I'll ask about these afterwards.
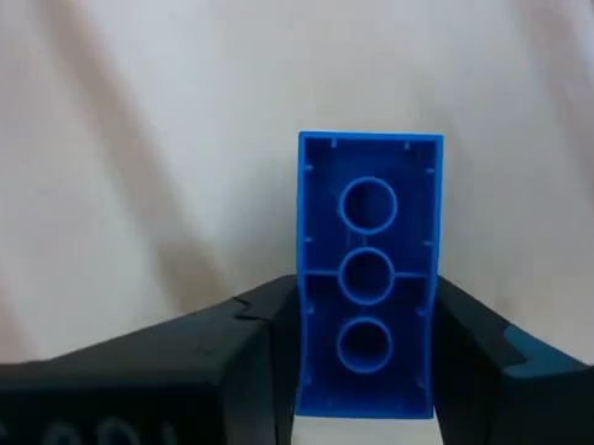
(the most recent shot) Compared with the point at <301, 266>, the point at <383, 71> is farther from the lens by 0.020 m.
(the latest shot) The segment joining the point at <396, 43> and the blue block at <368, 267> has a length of 0.061 m.
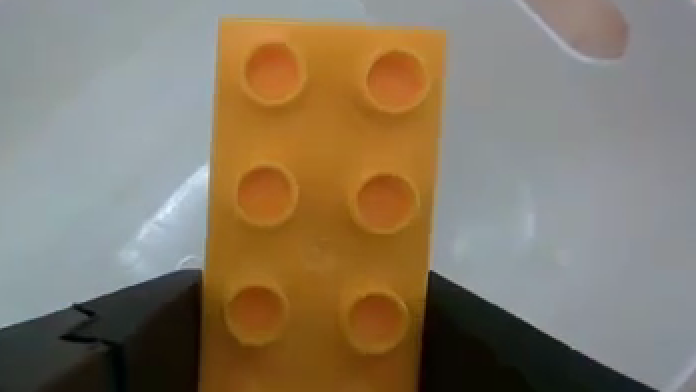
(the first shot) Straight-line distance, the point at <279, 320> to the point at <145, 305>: 0.062 m.
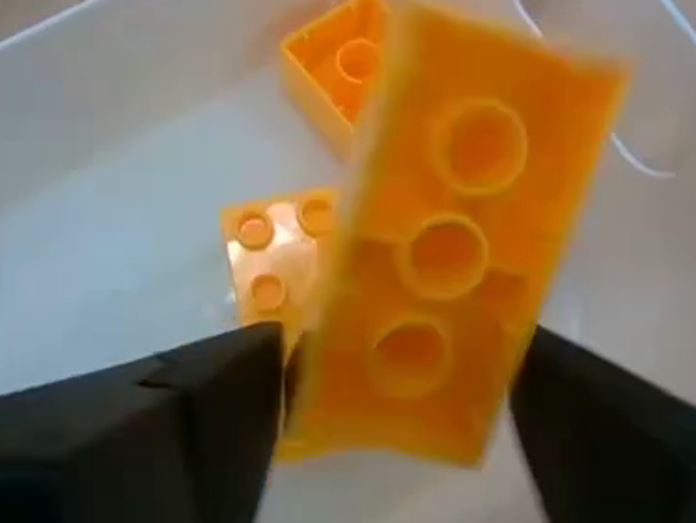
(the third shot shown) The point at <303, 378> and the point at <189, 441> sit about 0.031 m from each other.
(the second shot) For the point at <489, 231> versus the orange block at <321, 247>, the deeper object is the point at <489, 231>.
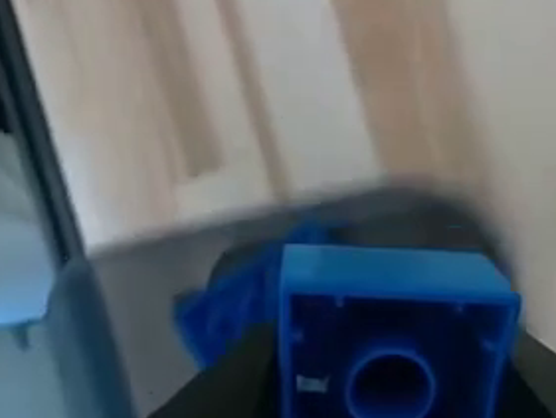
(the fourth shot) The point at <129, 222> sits 0.279 m from the camera.
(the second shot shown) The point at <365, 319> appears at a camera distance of 0.094 m.
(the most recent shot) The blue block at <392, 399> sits 0.085 m from the camera.
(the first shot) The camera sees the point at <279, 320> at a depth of 0.067 m.
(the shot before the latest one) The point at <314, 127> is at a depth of 0.182 m.
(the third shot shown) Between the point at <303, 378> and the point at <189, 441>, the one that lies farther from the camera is the point at <303, 378>.
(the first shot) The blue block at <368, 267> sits 0.086 m from the camera.
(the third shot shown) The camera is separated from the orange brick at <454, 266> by 0.087 m.
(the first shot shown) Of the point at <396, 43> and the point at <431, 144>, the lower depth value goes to the point at <431, 144>.
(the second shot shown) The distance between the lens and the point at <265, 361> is 0.093 m.
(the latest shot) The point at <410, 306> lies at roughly 0.085 m from the camera.
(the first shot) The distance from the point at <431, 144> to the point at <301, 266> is 0.037 m.
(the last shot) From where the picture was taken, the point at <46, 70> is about 0.289 m away.
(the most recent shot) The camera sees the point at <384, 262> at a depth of 0.090 m.
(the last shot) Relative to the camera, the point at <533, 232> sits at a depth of 0.211 m.
